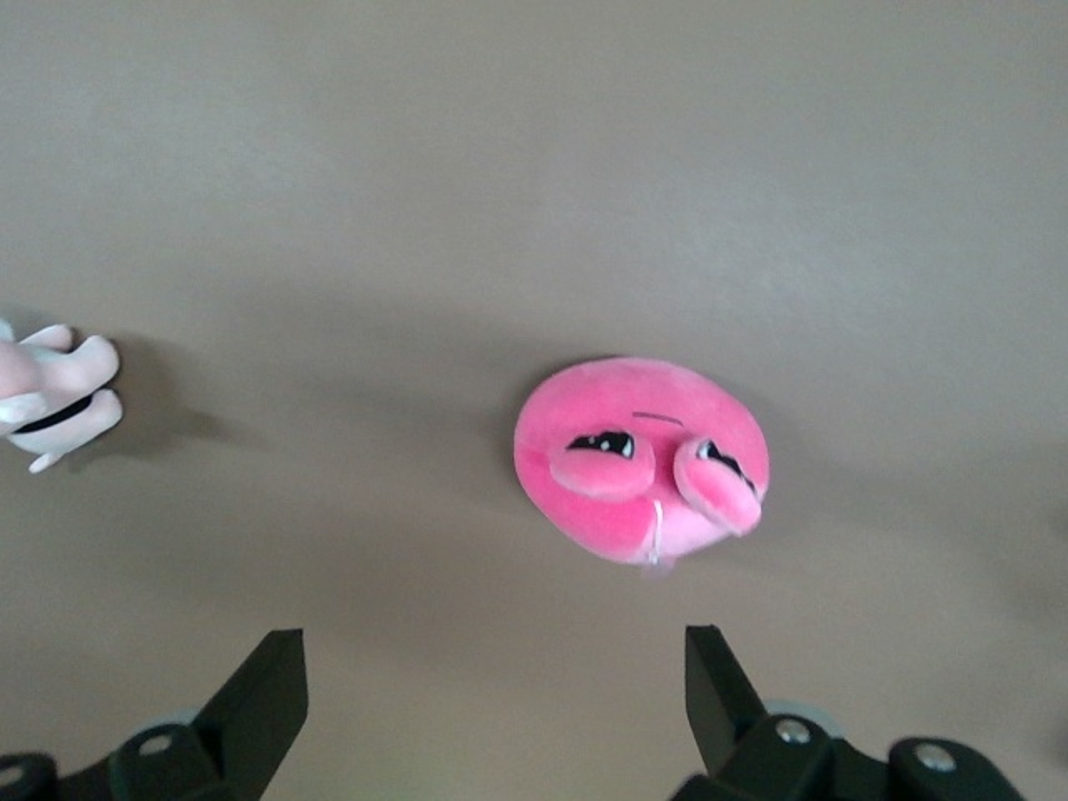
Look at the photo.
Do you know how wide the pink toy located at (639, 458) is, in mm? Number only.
190
